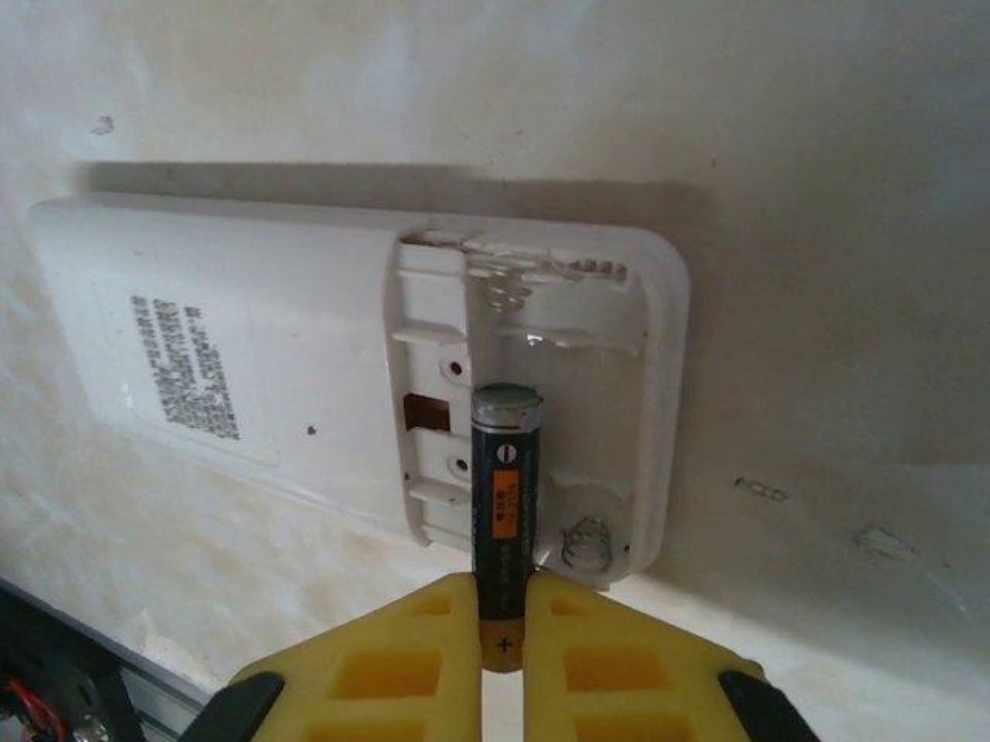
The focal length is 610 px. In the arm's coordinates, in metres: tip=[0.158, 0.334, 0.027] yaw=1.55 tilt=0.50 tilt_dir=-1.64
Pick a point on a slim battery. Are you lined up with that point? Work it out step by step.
Slim battery: at (503, 493)
Where the gripper would land: (546, 541)
Gap right in the image: about 0.001 m
Gap up in the image: about 0.021 m
Image right, in the arm's axes = (cos(yaw), sin(yaw)) = (cos(1.55), sin(1.55)) = (0.021, 1.000)
Image up, in the arm's axes = (-sin(yaw), cos(yaw)) = (-1.000, 0.021)
Move = gap right * image right + gap up * image up = 0.001 * (0.021, 1.000) + 0.021 * (-1.000, 0.021) = (-0.021, 0.001) m
Target = tip + move = (0.158, 0.334) + (-0.021, 0.001) = (0.137, 0.335) m
Distance to move = sqrt((-0.021)^2 + 0.001^2) = 0.021 m
Lined up (within 0.02 m)? 0.021 >= 0.02, so no
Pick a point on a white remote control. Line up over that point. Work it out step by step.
White remote control: at (232, 371)
Where the gripper would land: (546, 541)
Gap right in the image: about -0.050 m
Gap up in the image: about 0.030 m
Image right, in the arm's axes = (cos(yaw), sin(yaw)) = (cos(1.55), sin(1.55)) = (0.021, 1.000)
Image up, in the arm's axes = (-sin(yaw), cos(yaw)) = (-1.000, 0.021)
Move = gap right * image right + gap up * image up = -0.050 * (0.021, 1.000) + 0.030 * (-1.000, 0.021) = (-0.031, -0.049) m
Target = tip + move = (0.158, 0.334) + (-0.031, -0.049) = (0.127, 0.285) m
Distance to move = sqrt((-0.031)^2 + (-0.049)^2) = 0.058 m
Lined up before the move (within 0.02 m)? 0.058 >= 0.02, so no
